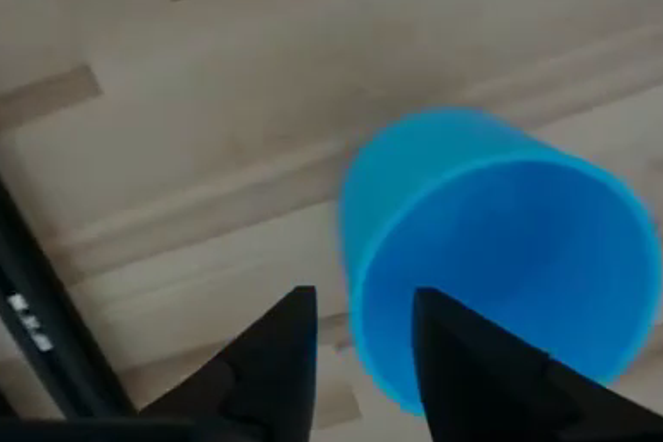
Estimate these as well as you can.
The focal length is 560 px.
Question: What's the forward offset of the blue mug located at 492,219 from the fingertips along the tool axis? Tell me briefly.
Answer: 123 mm or so.

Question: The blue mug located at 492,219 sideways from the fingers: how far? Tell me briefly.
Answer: About 61 mm to the right, I think.

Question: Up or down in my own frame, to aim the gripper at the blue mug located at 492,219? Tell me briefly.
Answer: Move down.

